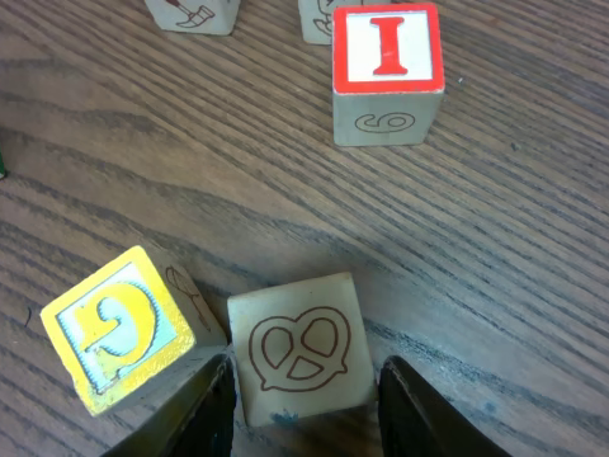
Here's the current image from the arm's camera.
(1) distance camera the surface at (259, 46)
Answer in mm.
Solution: 151 millimeters
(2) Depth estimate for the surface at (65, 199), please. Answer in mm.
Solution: 139 millimeters
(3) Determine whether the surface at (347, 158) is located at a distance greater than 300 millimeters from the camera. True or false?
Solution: false
